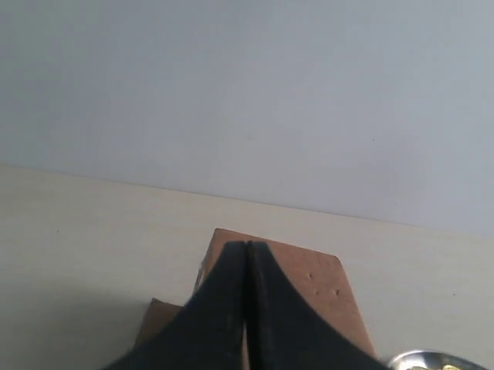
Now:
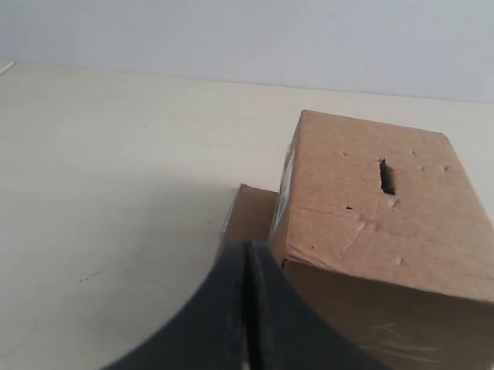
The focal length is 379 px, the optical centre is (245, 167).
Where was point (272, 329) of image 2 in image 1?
on the gripper
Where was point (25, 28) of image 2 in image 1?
out of view
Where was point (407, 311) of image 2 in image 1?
out of view
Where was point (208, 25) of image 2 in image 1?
[138, 136]
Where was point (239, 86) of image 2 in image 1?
[163, 193]
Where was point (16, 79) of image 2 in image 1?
out of view
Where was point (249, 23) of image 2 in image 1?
[177, 138]
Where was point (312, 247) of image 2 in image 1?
out of view
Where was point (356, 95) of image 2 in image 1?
[271, 207]
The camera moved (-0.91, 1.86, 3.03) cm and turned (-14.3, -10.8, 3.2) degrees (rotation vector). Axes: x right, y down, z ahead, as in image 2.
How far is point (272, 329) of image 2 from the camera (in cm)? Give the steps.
Same point in image 1: it moves with the camera, so can't triangulate
Depth ≈ 7.1 cm
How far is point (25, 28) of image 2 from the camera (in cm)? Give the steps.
Same point in image 1: out of view, so can't triangulate
Depth ≈ 62.2 cm
